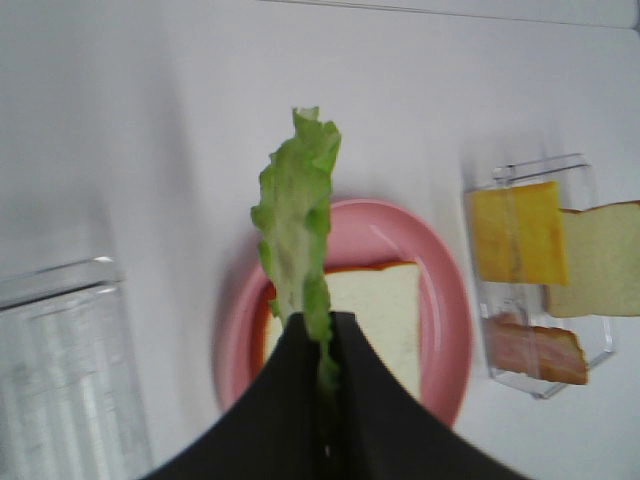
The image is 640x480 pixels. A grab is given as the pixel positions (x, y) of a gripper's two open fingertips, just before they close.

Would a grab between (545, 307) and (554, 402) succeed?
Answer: Yes

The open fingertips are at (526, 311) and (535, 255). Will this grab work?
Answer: No

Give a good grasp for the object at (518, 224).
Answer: [[523, 176], [534, 288]]

